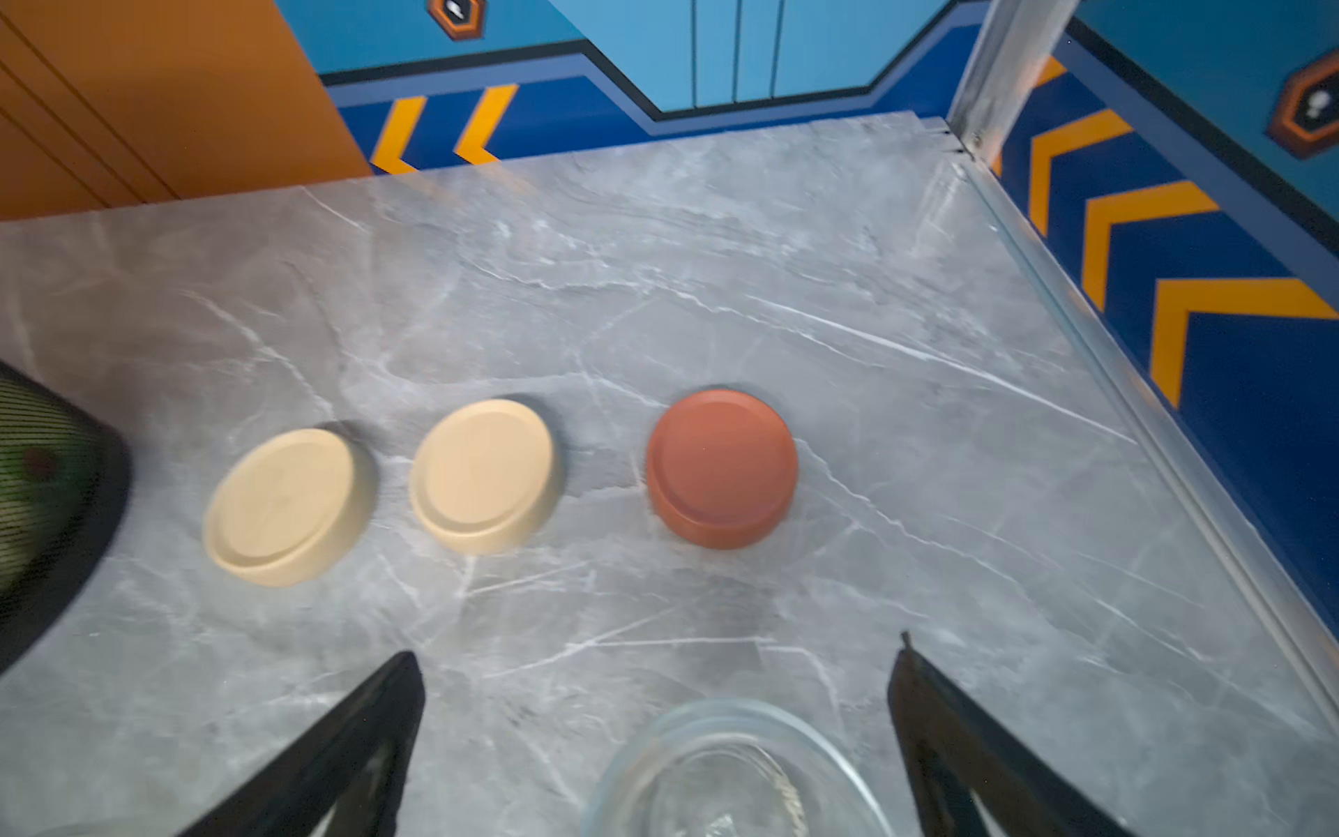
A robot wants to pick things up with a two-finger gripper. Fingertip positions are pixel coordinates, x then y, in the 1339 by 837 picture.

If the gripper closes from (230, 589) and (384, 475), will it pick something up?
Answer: Yes

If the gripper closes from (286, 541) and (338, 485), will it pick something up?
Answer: No

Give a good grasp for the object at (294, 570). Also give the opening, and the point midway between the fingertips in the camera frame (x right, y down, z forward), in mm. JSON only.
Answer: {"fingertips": [[239, 584], [356, 439]], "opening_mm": 90, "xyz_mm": [-206, 53, 274]}

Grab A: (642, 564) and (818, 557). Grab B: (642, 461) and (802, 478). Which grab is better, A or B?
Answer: B

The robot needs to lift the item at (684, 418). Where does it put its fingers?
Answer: [[642, 462], [802, 481]]

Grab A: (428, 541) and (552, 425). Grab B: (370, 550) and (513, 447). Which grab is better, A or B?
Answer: A

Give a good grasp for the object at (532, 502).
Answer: [[425, 537], [554, 428]]

